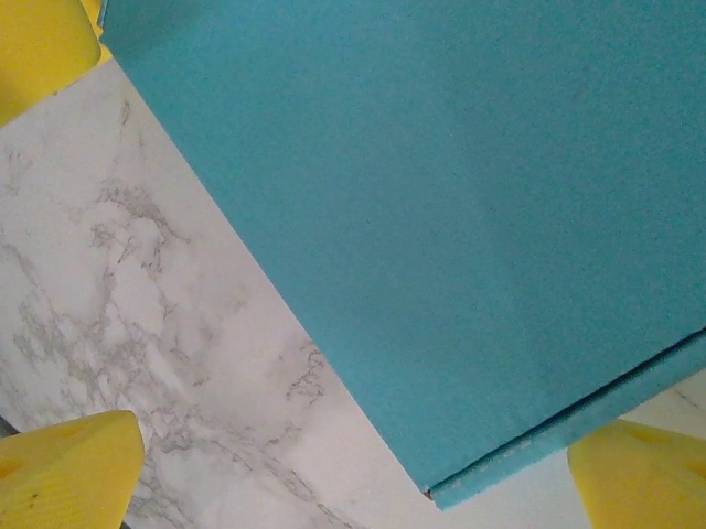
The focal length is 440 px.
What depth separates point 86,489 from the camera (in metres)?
0.076

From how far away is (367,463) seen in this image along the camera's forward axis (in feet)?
0.503

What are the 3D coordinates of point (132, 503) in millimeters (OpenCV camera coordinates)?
(-154, 165, 301)

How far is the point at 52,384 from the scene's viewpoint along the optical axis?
372 millimetres

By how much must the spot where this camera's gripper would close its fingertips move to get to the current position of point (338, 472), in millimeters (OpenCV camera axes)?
(-6, 41, 70)

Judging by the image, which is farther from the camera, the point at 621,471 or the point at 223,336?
the point at 223,336

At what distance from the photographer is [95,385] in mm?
308

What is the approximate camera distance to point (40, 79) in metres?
0.089

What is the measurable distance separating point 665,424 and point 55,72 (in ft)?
0.500

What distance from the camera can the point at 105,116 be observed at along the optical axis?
232 mm

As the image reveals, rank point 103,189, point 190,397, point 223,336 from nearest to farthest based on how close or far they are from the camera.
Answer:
point 223,336 < point 190,397 < point 103,189

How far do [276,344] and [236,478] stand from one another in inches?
3.32

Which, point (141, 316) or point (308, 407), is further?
point (141, 316)

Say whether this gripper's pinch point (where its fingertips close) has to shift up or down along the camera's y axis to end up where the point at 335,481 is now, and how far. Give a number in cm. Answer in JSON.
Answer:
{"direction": "down", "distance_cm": 4.5}

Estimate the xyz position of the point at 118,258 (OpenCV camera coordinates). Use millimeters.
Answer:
(-136, -6, 250)

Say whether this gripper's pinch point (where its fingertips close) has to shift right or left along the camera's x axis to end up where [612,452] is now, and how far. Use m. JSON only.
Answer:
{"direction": "right", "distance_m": 0.047}

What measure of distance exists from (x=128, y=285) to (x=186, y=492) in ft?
0.402

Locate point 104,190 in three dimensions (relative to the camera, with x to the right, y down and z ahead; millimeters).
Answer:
(-142, -45, 247)

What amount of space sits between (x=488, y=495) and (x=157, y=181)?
0.192m

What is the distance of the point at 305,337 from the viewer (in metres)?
0.162

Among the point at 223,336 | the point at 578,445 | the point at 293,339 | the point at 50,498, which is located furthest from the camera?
the point at 223,336

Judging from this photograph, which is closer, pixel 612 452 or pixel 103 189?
pixel 612 452

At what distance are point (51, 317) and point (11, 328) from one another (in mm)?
127

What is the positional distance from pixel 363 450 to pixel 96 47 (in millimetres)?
141

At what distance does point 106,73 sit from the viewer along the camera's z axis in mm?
223

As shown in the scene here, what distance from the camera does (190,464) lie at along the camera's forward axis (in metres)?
0.237

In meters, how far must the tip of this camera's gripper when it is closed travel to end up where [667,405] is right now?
0.068
